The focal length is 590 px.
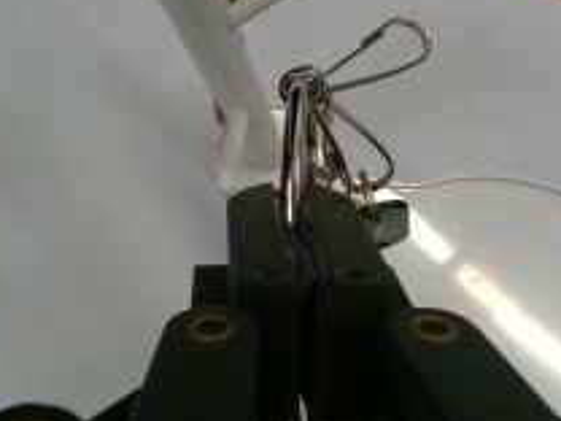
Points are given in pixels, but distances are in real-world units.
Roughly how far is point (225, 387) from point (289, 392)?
0.02m

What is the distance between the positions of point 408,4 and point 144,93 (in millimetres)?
163

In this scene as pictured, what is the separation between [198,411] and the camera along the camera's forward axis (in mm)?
58

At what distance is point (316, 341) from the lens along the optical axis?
83mm

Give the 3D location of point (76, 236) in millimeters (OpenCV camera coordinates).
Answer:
(-118, 15, 332)

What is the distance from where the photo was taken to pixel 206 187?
0.33 metres

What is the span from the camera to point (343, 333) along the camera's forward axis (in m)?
0.08

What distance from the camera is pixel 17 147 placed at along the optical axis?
13.95 inches

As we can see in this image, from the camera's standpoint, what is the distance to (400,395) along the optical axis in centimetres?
6.8

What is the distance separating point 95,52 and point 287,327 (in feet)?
1.07

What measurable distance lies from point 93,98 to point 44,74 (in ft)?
0.14

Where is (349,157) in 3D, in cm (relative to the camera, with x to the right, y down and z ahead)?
(3.6, -2.9, 32.0)

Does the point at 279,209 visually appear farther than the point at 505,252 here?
No

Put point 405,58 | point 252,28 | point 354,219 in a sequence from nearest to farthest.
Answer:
point 354,219, point 405,58, point 252,28

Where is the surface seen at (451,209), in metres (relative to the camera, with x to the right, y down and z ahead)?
(0.082, -0.001, 0.291)

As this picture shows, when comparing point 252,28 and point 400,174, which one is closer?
point 400,174

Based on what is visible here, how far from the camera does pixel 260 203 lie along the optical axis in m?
0.12

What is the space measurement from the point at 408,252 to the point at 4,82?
0.28m

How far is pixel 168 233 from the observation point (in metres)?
0.32

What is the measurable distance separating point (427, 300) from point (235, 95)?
0.13m

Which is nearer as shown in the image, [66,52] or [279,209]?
[279,209]

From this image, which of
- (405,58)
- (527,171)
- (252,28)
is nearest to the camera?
(527,171)

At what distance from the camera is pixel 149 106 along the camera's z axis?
346 millimetres
